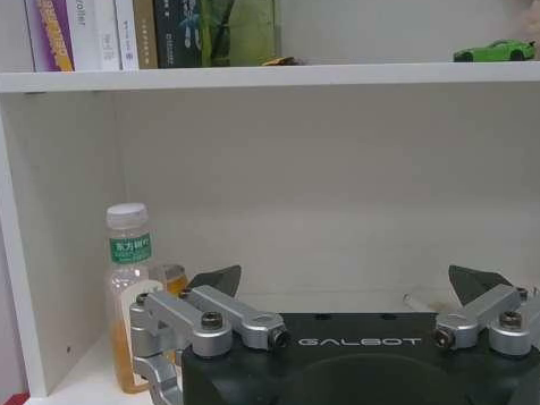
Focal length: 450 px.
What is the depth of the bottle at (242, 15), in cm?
52.6
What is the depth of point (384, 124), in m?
0.665
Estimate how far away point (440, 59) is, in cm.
64.7
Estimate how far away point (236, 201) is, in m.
0.687
